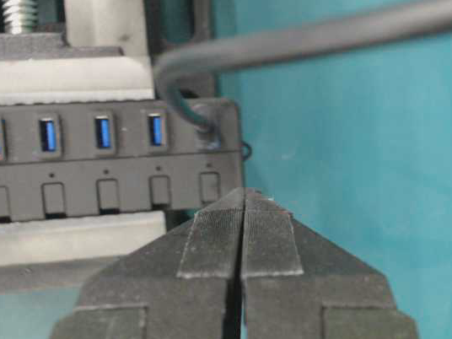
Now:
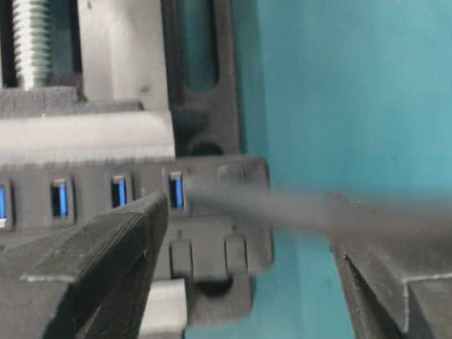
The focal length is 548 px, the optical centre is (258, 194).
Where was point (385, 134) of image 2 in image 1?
[351, 85]
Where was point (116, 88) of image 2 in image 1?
[98, 36]
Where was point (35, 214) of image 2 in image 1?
[26, 149]
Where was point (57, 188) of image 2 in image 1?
[45, 126]
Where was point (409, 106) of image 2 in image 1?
[373, 59]
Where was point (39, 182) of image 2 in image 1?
[28, 120]
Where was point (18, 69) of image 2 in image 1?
[6, 16]
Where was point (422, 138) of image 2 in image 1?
[384, 89]
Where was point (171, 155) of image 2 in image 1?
[150, 97]
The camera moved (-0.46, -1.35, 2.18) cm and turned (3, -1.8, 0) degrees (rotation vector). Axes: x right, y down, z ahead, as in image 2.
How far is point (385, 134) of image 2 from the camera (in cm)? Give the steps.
Match in image 1: (351, 85)
Lens distortion: small
With the camera's turn undone = (351, 85) rotated by (-3, 1.8, 0) degrees = (368, 114)
Shift in y = 114 - 134 = -20 px
Pixels from centre = 114 - 194 = -80 px
Depth = (focal length * move down - pixels from centre * move ahead) / shift = (548 * (-1.35) - (-80) * 2.18) / (-20) = (-739.8 - (-174.4)) / (-20) = -565.4 / (-20) = 28.3 cm
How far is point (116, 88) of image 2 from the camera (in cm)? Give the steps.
Match in image 1: (98, 36)
Lens distortion: small
With the camera's turn undone = (98, 36) rotated by (-3, 1.8, 0) degrees = (119, 68)
Shift in y = 68 - 88 = -20 px
Pixels from centre = 68 - 194 = -126 px
Depth = (focal length * move down - pixels from centre * move ahead) / shift = (548 * (-1.35) - (-126) * 2.18) / (-20) = (-739.8 - (-274.68)) / (-20) = -465.12 / (-20) = 23.3 cm
